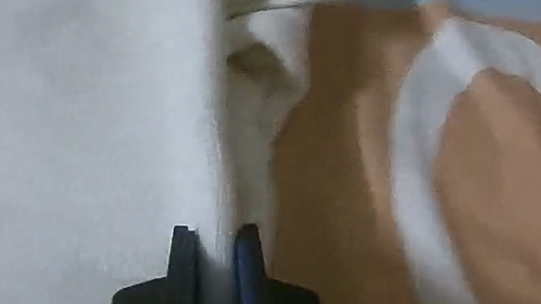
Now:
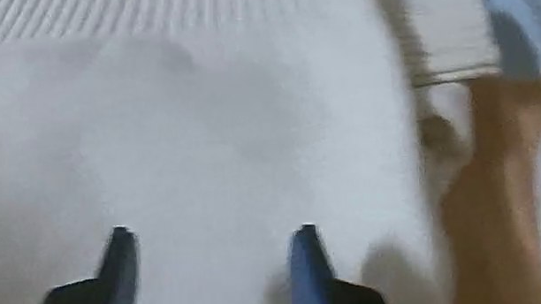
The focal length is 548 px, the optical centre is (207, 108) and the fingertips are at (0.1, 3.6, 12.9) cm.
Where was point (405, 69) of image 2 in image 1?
out of view
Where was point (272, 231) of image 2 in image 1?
[84, 168]
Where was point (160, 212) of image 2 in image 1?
out of view
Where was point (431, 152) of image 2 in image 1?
[256, 83]
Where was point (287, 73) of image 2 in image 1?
[110, 3]
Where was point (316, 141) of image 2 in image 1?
[129, 73]
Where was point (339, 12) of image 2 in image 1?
out of view
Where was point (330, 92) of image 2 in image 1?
[147, 21]
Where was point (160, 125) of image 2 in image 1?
out of view
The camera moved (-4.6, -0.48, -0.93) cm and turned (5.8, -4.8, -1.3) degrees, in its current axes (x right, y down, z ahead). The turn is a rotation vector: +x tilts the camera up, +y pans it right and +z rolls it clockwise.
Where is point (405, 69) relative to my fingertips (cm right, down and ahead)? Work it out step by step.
Match in image 1: out of view, so can't triangulate
Depth by eye ≈ 17.1 cm
Right of the camera ≈ 6.5 cm
Down from the camera ≈ -1.3 cm
From the fingertips = (right, down, depth) − fingertips = (6.5, -1.3, 17.1) − (0.1, 3.6, 12.9) = (6.4, -4.9, 4.2) cm
If I closed now, would that point be between the fingertips? no
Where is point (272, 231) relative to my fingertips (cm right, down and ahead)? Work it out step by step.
Match in image 1: (84, 168)
Lens distortion: small
Corrected for the turn = (84, 168) rotated by (-5.8, 4.8, 1.3) degrees = (128, 221)
Parallax in x = 128 − 272 = -144 px
Pixels from centre = 128 − 207 = -79 px
Depth = (focal length × move right − pixels from centre × move ahead) ÷ parallax = (548 × (-4.6) − (-79) × (-0.93)) ÷ (-144) = (-2520.8 − 73.47) ÷ (-144) = -2594.27 ÷ (-144) = 18.0 cm
Right of the camera = (x − centre x) × depth ÷ focal length = (272 − 207) × 18.0 ÷ 548 = 2.1 cm
Down from the camera = (y − centre y) × depth ÷ focal length = (231 − 108) × 18.0 ÷ 548 = 4.0 cm
From the fingertips = (right, down, depth) − fingertips = (2.1, 4.0, 18.0) − (0.1, 3.6, 12.9) = (2.0, 0.4, 5.1) cm
If I closed now, would that point be between the fingertips? no
